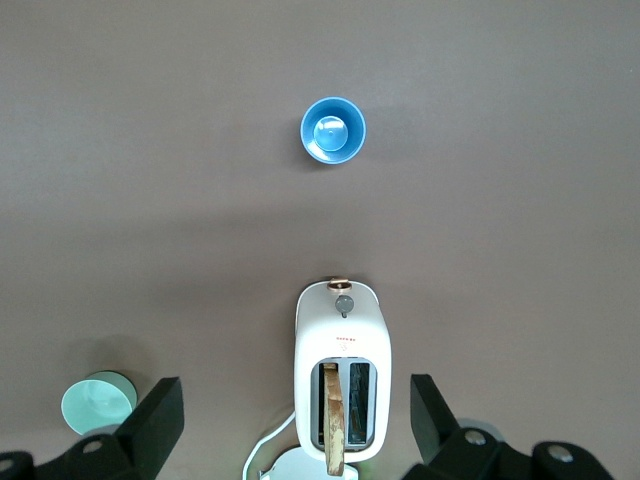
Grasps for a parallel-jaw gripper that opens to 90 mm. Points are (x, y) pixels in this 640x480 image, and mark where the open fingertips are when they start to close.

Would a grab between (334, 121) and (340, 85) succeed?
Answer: Yes

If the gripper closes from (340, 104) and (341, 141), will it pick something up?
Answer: No

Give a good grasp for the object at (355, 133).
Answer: [[341, 127], [342, 83]]

